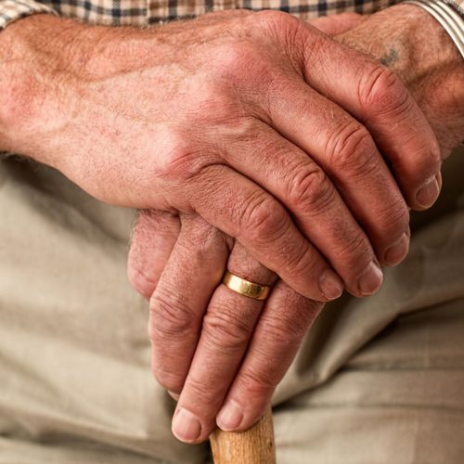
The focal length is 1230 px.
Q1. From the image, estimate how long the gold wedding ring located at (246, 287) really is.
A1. 2.2 cm.

